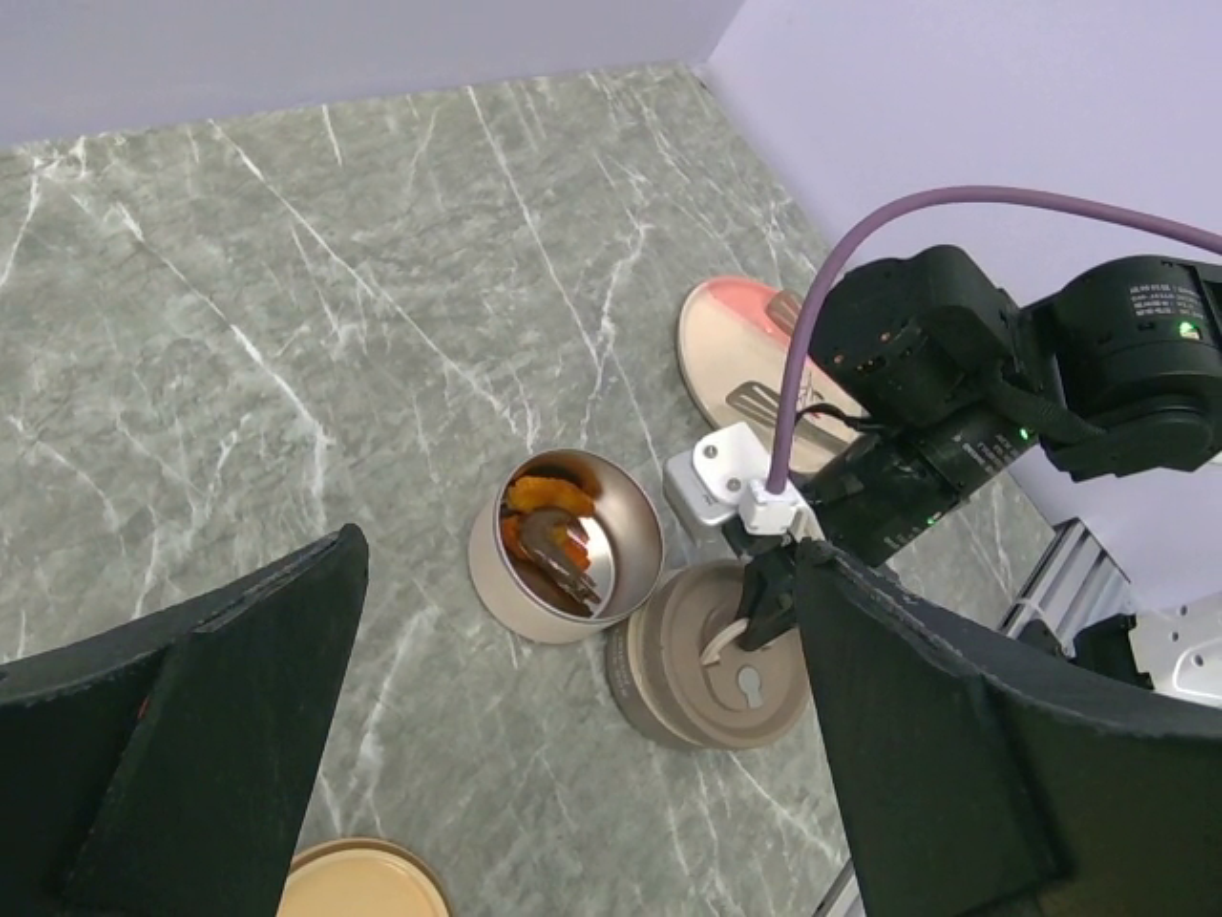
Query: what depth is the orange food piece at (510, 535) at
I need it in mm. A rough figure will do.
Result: 476 mm
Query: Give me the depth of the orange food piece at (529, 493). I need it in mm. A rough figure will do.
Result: 491 mm
